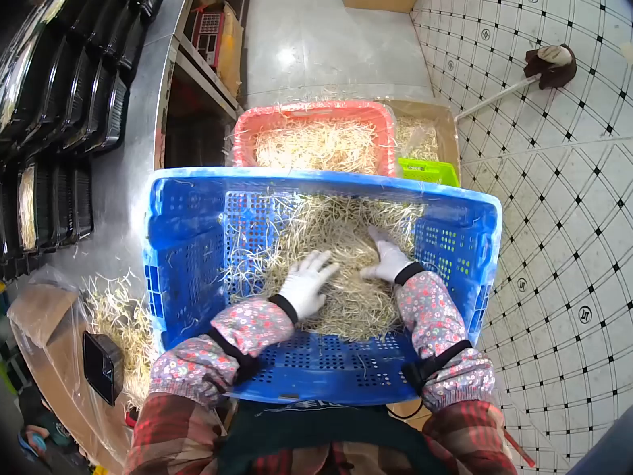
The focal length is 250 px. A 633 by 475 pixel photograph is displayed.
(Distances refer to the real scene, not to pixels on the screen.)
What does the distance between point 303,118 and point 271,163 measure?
0.539 ft

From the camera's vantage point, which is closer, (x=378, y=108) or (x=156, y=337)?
(x=156, y=337)

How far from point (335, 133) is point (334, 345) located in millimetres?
575

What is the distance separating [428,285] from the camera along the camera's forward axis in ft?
1.242

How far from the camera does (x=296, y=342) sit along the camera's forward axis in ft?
1.858

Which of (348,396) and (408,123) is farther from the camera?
(408,123)

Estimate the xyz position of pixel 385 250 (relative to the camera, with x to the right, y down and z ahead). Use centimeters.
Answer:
(13.7, 2.7, 48.2)

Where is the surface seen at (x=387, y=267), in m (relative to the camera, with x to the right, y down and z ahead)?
(0.134, 0.058, 0.457)

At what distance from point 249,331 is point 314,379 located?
196 millimetres

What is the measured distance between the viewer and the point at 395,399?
375 mm

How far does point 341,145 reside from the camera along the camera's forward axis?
2.242 ft

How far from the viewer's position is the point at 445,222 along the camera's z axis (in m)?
0.494

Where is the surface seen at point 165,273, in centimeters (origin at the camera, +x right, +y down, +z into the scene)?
(-25.6, 6.1, 36.0)

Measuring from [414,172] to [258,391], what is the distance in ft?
3.443

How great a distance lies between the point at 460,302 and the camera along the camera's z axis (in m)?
0.395

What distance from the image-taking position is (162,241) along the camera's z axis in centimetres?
36.5

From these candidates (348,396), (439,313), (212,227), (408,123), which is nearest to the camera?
(439,313)

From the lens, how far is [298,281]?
1.470 feet

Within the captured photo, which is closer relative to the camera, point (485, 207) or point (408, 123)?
point (485, 207)

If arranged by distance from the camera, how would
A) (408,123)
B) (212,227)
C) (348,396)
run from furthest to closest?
1. (408,123)
2. (212,227)
3. (348,396)

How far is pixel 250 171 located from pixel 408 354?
0.516 meters

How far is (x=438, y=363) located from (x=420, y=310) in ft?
0.313

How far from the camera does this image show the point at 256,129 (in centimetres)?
68.4
